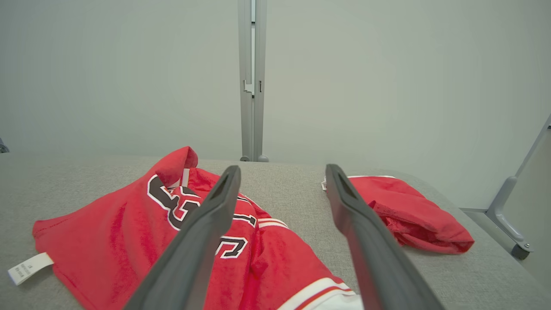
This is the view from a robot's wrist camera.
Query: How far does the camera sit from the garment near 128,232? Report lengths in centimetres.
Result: 21.4 centimetres.
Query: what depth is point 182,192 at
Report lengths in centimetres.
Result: 26.3 centimetres.
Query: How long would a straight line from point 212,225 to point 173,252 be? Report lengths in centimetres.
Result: 1.5 centimetres.
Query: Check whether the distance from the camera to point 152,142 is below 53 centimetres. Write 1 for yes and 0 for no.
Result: 0
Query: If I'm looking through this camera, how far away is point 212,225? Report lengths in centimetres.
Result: 7.5 centimetres.
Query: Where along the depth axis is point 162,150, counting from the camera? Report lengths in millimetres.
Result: 773 millimetres.
